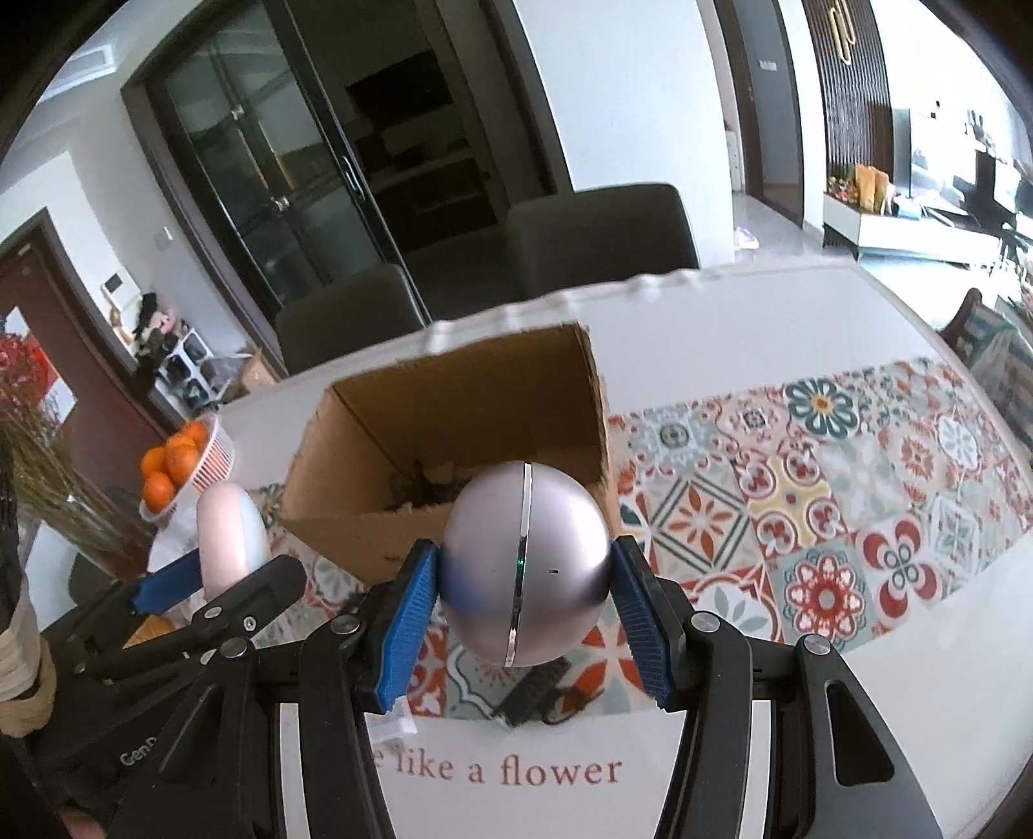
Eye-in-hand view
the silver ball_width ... 50 mm
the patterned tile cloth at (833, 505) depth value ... 278 mm
